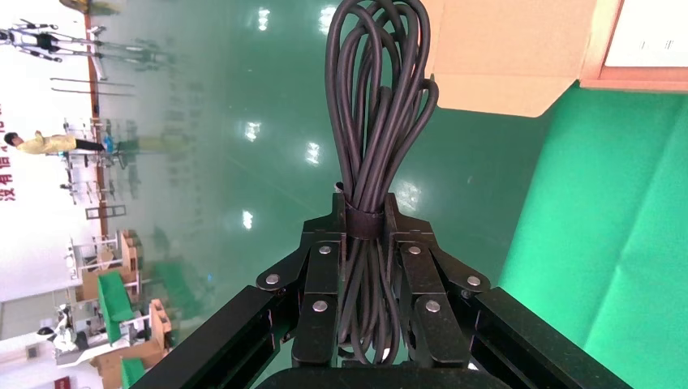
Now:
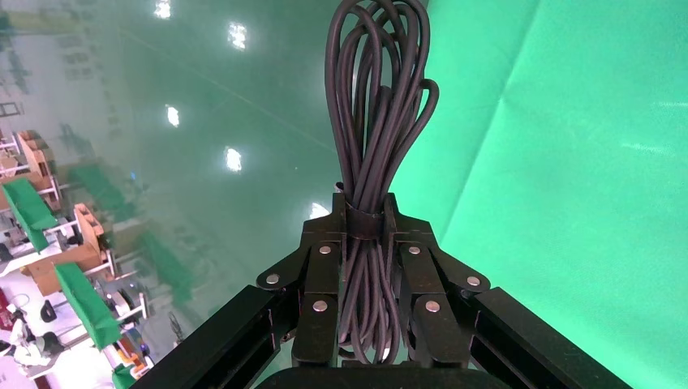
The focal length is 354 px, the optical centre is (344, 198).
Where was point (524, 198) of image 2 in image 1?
[663, 372]
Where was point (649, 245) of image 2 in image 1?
out of view
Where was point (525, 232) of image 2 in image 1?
out of view
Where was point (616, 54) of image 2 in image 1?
out of view
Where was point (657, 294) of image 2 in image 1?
out of view
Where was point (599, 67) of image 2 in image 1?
out of view
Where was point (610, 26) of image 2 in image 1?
out of view
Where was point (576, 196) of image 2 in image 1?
out of view
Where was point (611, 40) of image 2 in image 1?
out of view
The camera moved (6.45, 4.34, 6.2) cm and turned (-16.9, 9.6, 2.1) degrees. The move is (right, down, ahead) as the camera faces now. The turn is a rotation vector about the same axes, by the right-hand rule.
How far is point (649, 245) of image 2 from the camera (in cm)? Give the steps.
Same point in image 1: out of view, so can't triangulate
Depth by eye ≈ 28.7 cm
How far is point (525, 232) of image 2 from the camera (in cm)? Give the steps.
Same point in image 1: out of view, so can't triangulate
Depth by eye ≈ 34.8 cm
